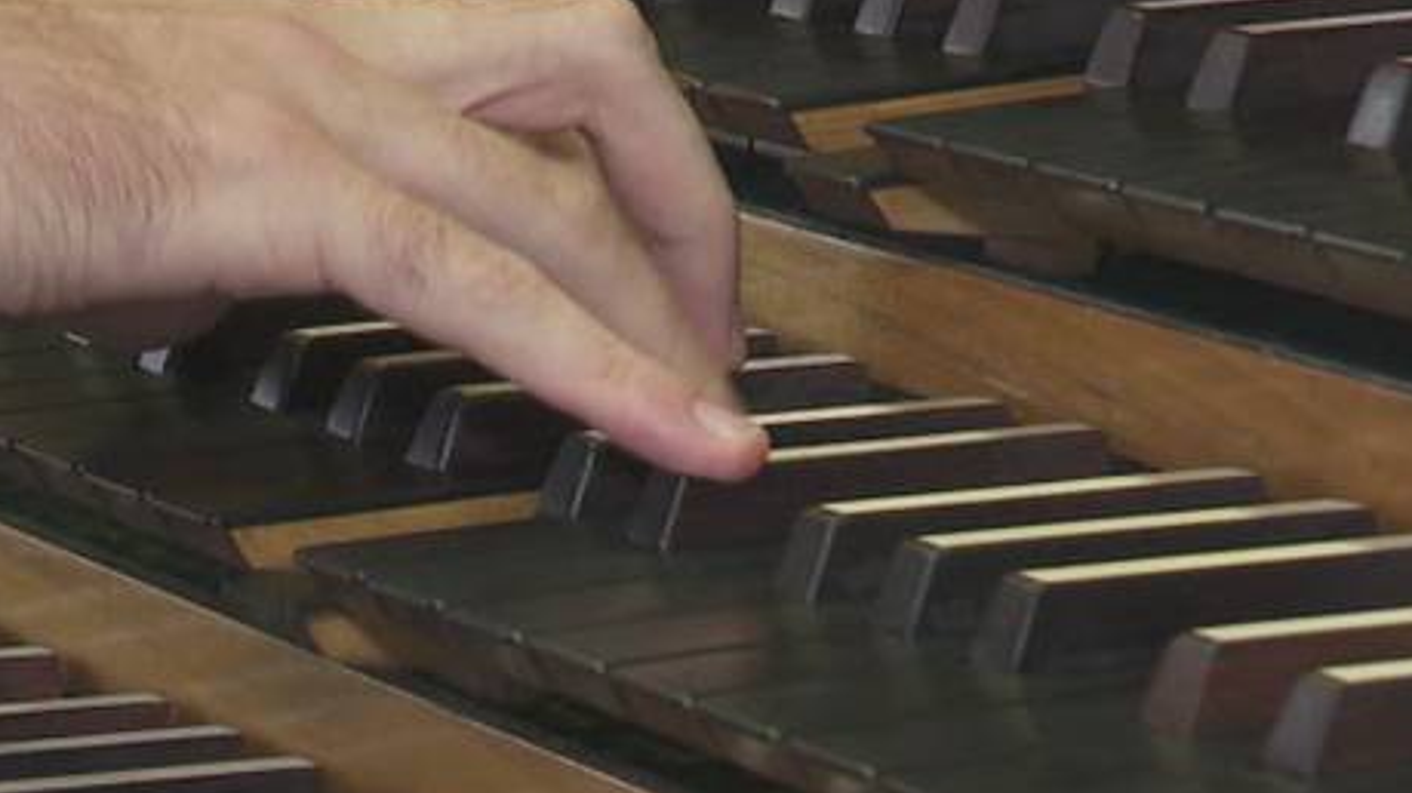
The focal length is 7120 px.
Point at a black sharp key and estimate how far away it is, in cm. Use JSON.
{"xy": [890, 520], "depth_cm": 111.4}
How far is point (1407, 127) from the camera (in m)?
1.135
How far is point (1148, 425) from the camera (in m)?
1.159
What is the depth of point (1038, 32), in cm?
120.6
